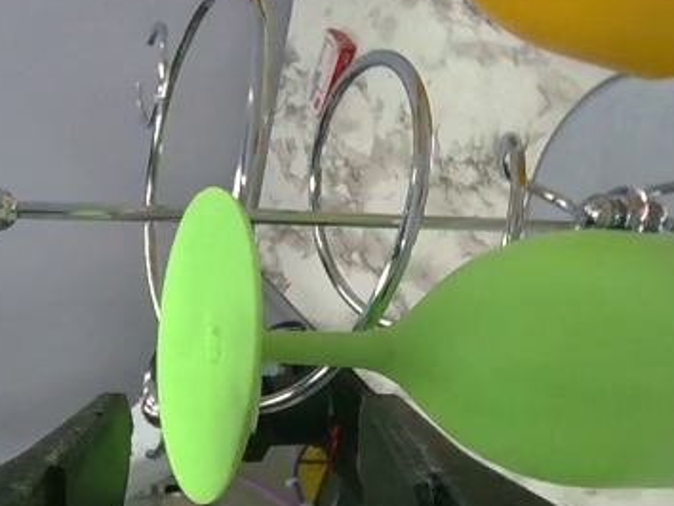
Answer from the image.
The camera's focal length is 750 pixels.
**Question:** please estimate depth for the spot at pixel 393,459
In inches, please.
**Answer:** 4.1 in

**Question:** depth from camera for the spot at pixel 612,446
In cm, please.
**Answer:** 20.2 cm

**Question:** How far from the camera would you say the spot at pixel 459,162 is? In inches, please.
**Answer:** 20.5 in

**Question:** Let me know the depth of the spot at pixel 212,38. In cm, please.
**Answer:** 79.2 cm

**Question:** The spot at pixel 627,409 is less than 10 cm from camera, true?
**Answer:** no

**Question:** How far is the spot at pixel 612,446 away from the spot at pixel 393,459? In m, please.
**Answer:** 0.120 m

